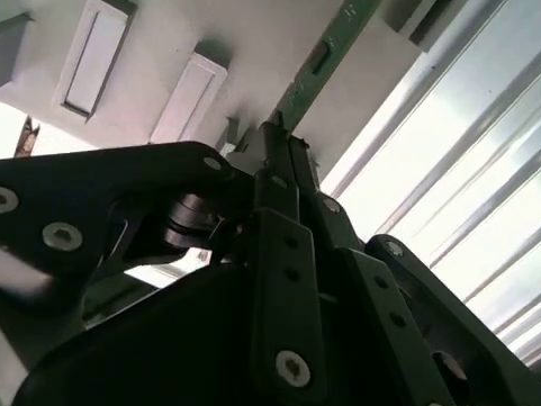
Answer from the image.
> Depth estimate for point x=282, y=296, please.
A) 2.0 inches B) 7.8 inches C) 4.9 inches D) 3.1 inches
D
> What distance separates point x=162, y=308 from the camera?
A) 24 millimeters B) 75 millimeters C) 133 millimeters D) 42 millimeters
B
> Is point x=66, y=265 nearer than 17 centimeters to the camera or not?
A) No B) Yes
B
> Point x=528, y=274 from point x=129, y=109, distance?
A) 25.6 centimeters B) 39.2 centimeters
A
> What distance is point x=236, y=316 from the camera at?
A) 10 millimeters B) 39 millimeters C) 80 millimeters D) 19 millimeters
C
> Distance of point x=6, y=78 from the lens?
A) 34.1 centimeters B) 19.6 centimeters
B
